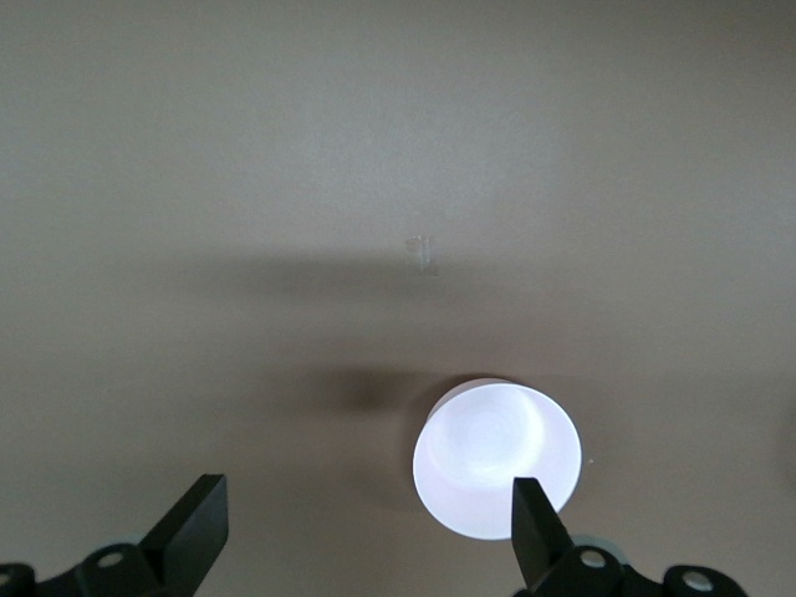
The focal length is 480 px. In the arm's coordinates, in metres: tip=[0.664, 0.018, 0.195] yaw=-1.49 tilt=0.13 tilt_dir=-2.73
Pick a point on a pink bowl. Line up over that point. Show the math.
Pink bowl: at (499, 457)
Spot straight below the gripper: (376, 329)
Offset right in the image ≈ 0.096 m
Offset up in the image ≈ -0.108 m
Image right, in the arm's axes = (cos(yaw), sin(yaw)) = (cos(-1.49), sin(-1.49)) = (0.081, -0.997)
Image up, in the arm's axes = (-sin(yaw), cos(yaw)) = (0.997, 0.081)
Move = offset right × image right + offset up × image up = 0.096 × (0.081, -0.997) + (-0.108) × (0.997, 0.081) = (-0.100, -0.104) m
Goal = tip + move = (0.664, 0.018) + (-0.100, -0.104) = (0.564, -0.086) m
Length of the move = √((-0.100)² + (-0.104)²) = 0.144 m
Lined up already (within 0.02 m)? 0.144 ≥ 0.02, so no
